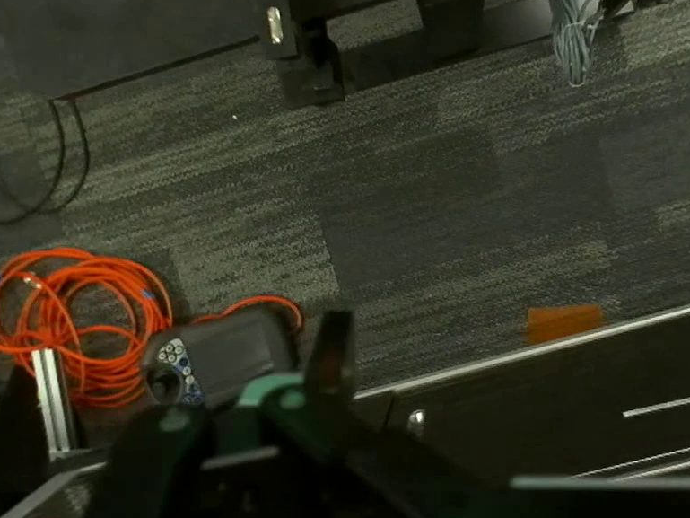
### Which object has the greater depth, the point at (470, 249) or the point at (109, 31)?
A. the point at (109, 31)
B. the point at (470, 249)
B

### camera to the point at (226, 517) distance pls
A. 11.5 cm
B. 5.5 cm
C. 2.6 cm
A

### What depth does the camera see the point at (242, 88) at?
A. 35.0 cm
B. 82.0 cm
C. 125.6 cm
D. 53.5 cm
C

